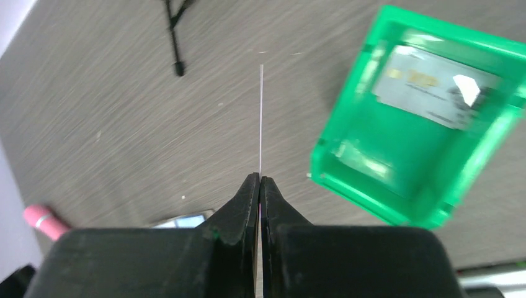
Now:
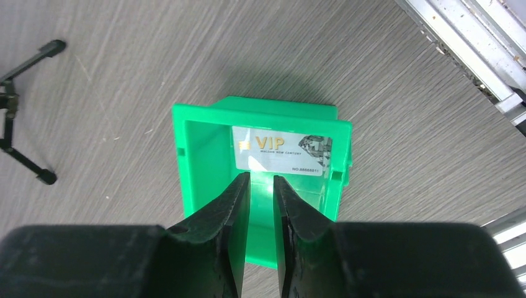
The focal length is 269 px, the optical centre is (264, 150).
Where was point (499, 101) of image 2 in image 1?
out of view
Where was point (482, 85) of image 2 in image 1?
out of view
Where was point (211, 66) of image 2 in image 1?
hidden
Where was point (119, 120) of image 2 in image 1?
[275, 36]
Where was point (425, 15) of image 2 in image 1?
out of view
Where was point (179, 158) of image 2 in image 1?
[362, 54]
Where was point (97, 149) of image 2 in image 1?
[238, 57]
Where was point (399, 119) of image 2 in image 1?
out of view
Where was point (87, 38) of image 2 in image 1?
out of view
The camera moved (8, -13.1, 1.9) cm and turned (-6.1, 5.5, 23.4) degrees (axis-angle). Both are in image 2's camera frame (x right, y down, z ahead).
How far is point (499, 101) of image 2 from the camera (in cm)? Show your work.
Same point in image 1: out of view, so can't triangulate
Depth ≈ 20.4 cm
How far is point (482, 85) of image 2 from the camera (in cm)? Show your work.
Same point in image 1: out of view, so can't triangulate
Depth ≈ 20.4 cm
